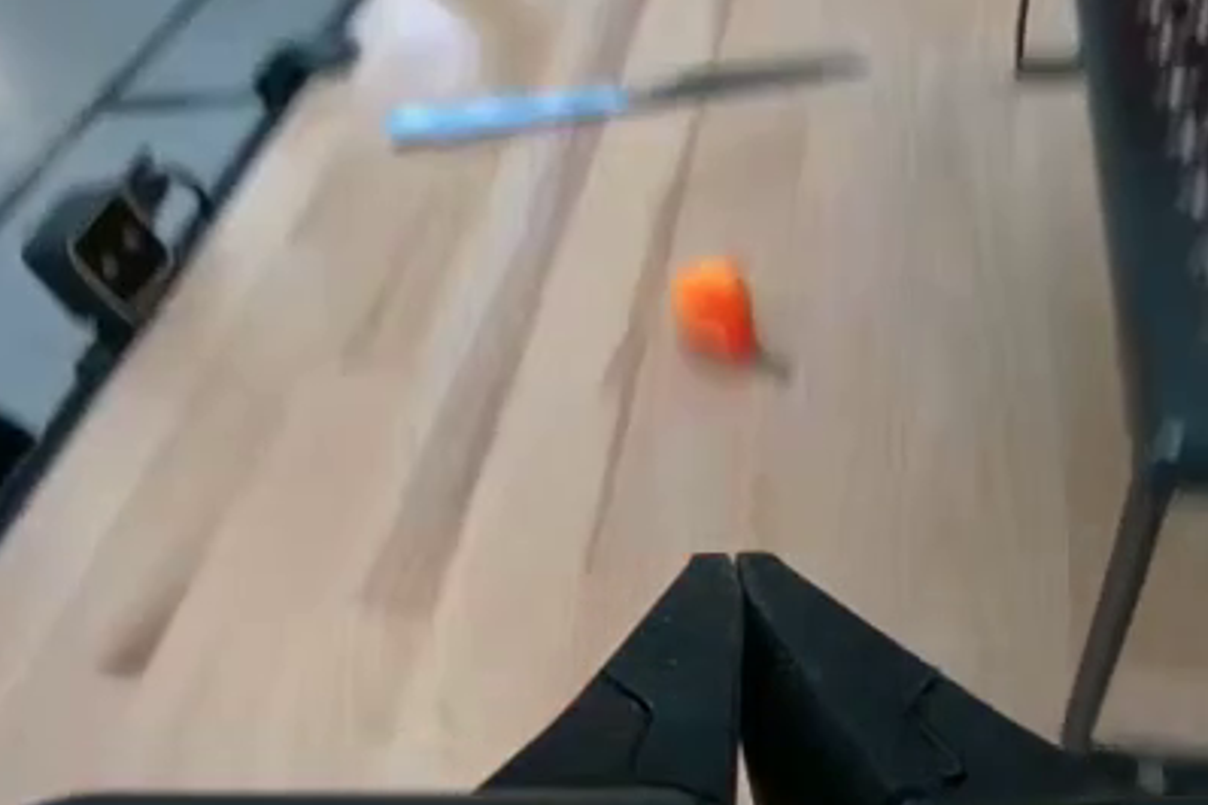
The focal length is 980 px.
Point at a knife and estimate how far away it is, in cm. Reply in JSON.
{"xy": [423, 126], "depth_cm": 48.7}
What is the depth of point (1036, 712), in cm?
25.0
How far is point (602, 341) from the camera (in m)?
0.368
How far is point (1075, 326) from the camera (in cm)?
32.9
